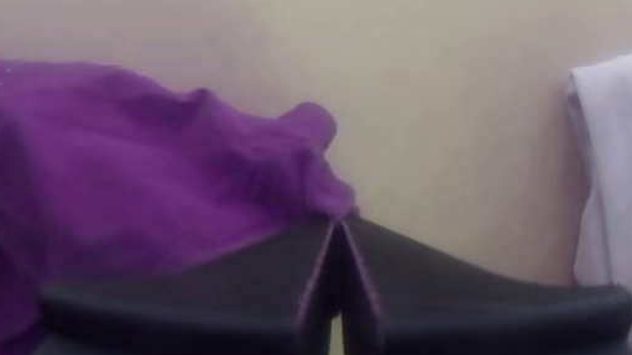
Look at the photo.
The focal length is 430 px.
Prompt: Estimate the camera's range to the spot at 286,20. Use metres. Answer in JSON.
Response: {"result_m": 0.189}

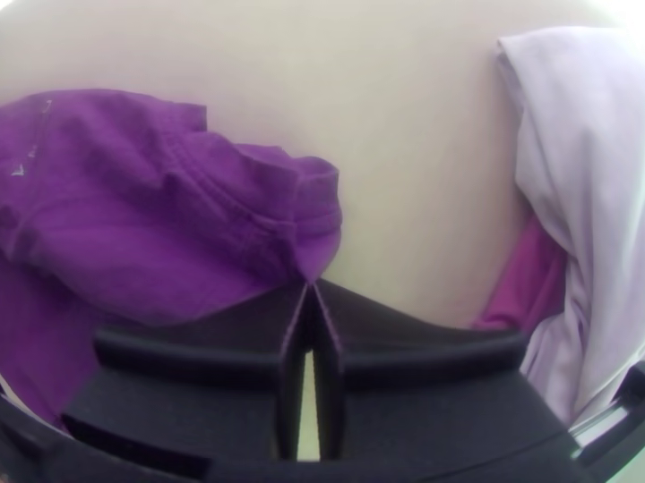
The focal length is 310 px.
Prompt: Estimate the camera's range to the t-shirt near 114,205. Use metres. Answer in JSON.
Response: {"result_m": 0.144}

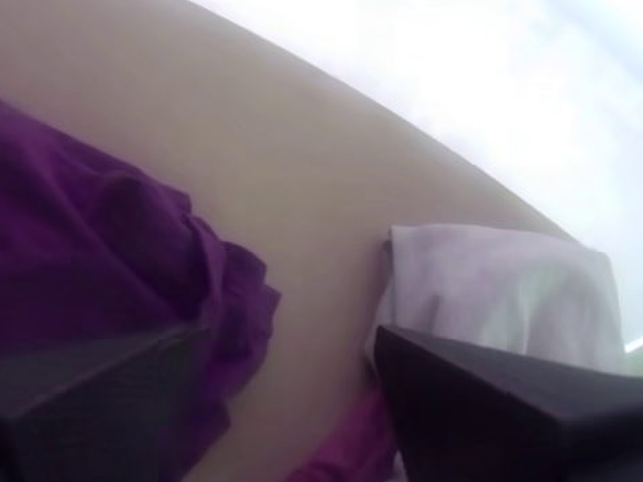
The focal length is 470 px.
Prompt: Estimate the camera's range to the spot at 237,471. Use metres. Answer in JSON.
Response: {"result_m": 0.195}

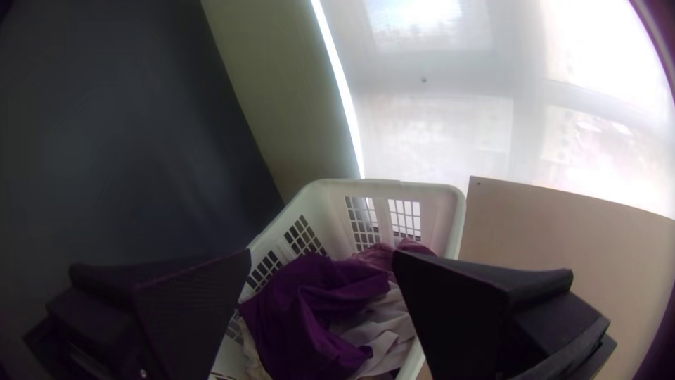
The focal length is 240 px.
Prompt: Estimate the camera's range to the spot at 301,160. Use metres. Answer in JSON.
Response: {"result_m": 1.027}

